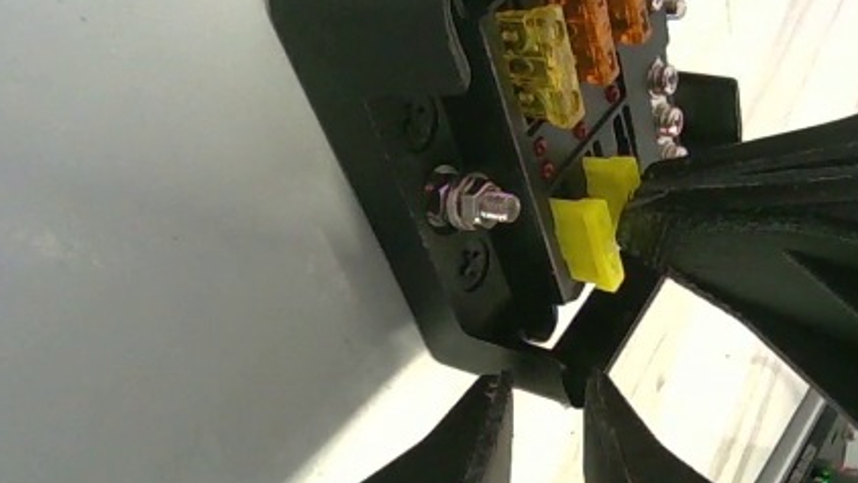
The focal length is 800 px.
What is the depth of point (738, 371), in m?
0.337
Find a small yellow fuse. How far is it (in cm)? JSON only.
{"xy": [534, 37], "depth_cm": 11.5}
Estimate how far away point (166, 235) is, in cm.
10.4
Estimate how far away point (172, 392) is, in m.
0.109
